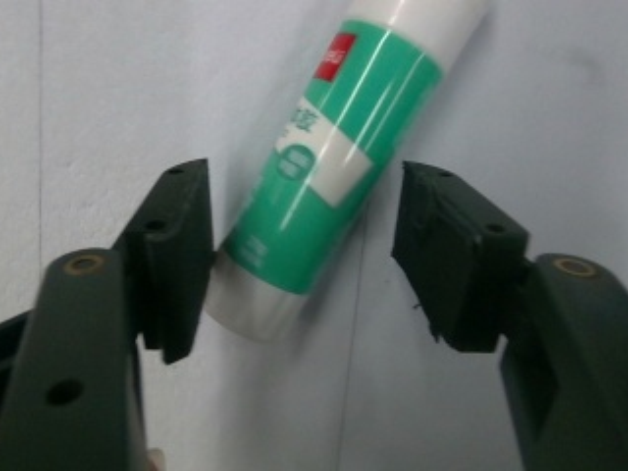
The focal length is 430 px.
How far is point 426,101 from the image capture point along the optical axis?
94 millimetres

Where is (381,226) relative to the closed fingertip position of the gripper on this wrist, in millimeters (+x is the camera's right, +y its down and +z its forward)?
(23, 2, 9)

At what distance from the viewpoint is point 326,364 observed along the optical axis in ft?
0.403

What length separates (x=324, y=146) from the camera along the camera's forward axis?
8.8 centimetres

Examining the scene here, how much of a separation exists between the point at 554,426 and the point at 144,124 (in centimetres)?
11.1

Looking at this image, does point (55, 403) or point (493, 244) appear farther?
point (493, 244)

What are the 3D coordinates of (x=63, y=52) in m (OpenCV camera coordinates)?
(-0.069, -0.050, 0.110)

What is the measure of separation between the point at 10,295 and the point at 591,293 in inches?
5.75

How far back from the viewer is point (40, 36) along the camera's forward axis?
110 mm

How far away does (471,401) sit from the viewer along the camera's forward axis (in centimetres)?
12.3

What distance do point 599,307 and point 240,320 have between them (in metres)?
0.066

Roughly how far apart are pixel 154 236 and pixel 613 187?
0.111 m

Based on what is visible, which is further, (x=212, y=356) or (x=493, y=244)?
(x=212, y=356)

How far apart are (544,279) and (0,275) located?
0.141 meters

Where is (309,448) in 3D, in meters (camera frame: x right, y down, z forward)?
(-0.002, 0.064, 0.127)

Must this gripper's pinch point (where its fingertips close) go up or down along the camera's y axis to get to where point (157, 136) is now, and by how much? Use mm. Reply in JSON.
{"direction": "up", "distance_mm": 23}

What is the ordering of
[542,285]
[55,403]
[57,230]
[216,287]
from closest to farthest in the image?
[55,403] < [542,285] < [216,287] < [57,230]

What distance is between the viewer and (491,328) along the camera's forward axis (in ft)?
0.268

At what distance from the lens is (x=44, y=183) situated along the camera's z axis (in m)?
0.116

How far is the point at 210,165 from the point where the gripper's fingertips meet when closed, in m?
0.029

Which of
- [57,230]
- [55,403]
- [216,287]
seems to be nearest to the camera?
[55,403]

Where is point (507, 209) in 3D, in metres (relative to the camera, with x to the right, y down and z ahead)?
(0.049, -0.007, 0.114)

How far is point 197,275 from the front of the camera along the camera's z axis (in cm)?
8.1

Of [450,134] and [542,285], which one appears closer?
[542,285]

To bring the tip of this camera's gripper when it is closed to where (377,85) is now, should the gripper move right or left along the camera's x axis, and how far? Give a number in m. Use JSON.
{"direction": "right", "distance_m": 0.017}

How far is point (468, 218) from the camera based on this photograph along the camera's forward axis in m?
0.077

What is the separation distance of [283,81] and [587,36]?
0.242 feet
